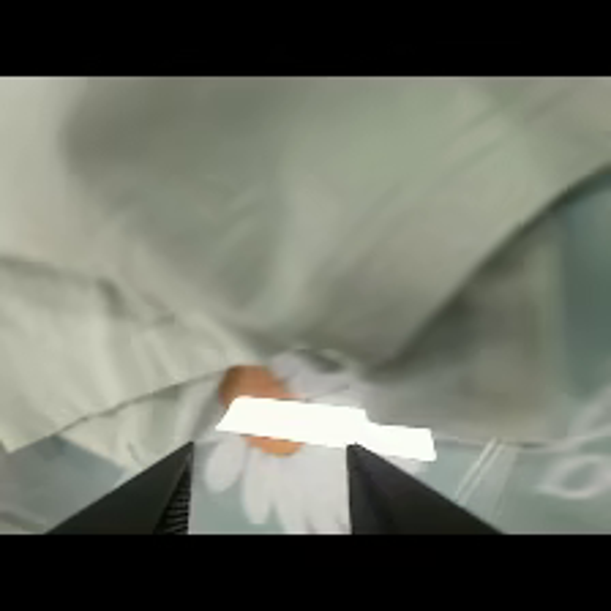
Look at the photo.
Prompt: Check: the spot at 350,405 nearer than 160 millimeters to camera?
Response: Nope.

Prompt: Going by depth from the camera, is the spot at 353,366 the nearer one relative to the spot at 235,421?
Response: Yep.

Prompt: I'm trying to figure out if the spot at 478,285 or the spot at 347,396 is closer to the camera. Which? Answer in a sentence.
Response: Comparing the spot at 478,285 with the spot at 347,396, the nearer to the camera is the spot at 478,285.

